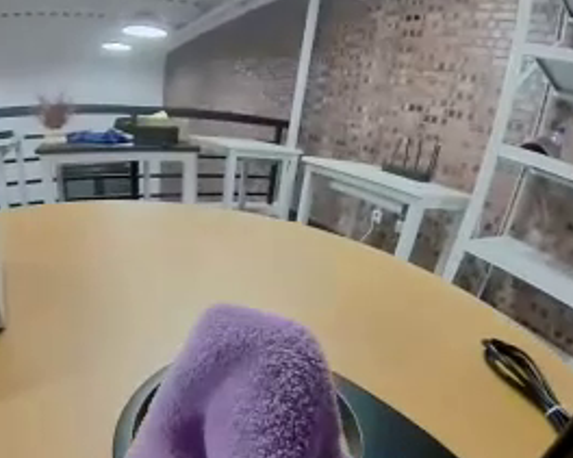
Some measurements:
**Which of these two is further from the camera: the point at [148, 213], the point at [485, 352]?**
the point at [148, 213]

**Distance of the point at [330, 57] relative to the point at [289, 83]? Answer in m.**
roughly 0.60 m

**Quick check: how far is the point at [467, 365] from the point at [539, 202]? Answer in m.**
roughly 1.81 m

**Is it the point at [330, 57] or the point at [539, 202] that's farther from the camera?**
the point at [330, 57]

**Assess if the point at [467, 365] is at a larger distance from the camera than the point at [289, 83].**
no

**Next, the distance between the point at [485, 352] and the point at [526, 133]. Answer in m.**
roughly 1.89 m

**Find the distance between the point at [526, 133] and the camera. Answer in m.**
roughly 1.63 m

